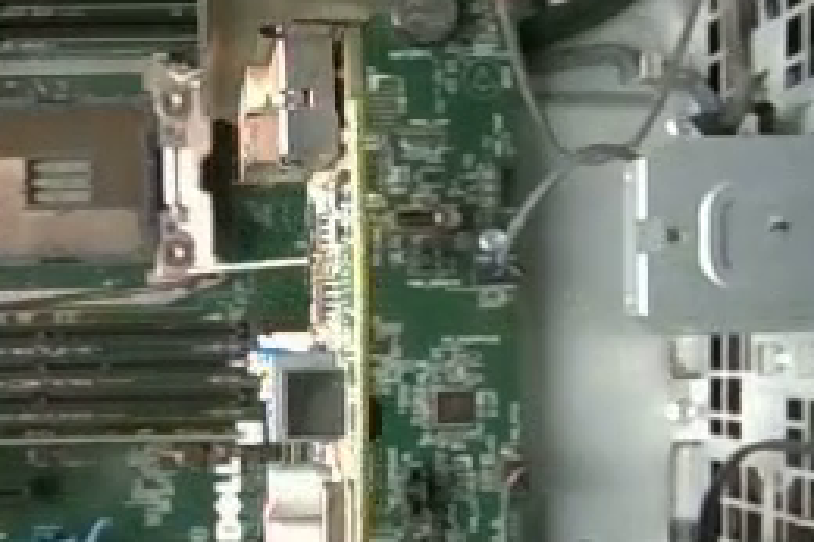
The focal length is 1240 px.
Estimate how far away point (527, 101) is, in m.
0.37
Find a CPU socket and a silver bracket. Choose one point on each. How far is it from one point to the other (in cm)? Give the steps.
CPU socket: pixel (61, 164), depth ≈ 38.2 cm
Silver bracket: pixel (756, 233), depth ≈ 30.9 cm
Gap in the image plane ≈ 18.7 cm
Depth gap = 38.2 − 30.9 = 7.3 cm
Straight-line distance = √(gap in the image plane² + depth gap²) = √(18.7² + 7.3²) = 20.1 cm
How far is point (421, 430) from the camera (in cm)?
39.0
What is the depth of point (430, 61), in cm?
38.5
